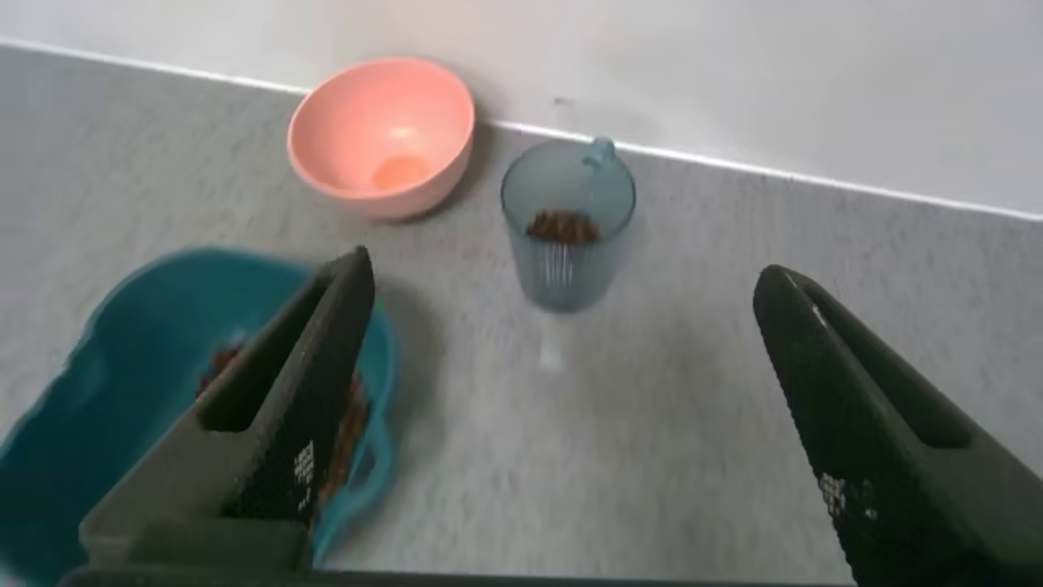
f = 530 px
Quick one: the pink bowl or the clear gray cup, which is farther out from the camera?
the pink bowl
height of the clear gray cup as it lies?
approx. 10.0 cm
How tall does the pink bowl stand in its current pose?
approx. 7.2 cm
